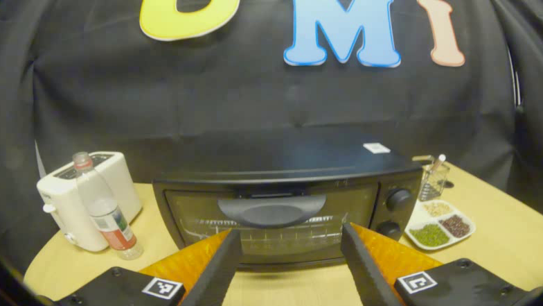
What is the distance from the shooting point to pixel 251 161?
284mm

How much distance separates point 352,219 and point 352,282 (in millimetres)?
134

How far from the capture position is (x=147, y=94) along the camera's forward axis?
54.6cm

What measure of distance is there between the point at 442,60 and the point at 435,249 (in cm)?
70.4

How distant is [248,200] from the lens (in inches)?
9.32

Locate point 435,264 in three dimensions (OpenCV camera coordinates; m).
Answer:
(0.080, 0.067, 0.074)

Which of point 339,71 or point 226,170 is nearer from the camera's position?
point 226,170

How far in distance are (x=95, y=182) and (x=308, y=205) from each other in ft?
1.122

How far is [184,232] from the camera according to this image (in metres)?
0.262

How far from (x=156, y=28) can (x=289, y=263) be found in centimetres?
69.2

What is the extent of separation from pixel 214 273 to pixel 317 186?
6.35 inches

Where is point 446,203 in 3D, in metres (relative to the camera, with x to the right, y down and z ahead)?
(0.396, 0.145, 0.381)

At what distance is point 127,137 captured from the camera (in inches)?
23.13

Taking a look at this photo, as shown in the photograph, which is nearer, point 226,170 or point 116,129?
point 226,170

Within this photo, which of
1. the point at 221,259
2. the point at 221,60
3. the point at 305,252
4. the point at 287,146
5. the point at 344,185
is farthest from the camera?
the point at 221,60

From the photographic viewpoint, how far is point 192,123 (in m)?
0.595

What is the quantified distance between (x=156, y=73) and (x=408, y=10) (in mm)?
839

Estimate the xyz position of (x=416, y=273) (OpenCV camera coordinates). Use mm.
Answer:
(64, 65, 71)

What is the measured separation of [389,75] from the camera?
0.564 metres

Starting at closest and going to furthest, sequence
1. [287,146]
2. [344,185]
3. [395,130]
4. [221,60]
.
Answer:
[344,185] < [287,146] < [221,60] < [395,130]

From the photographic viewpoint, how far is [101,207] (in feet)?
0.954

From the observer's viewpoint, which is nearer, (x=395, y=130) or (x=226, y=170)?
(x=226, y=170)

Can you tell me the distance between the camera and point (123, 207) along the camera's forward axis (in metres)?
0.405
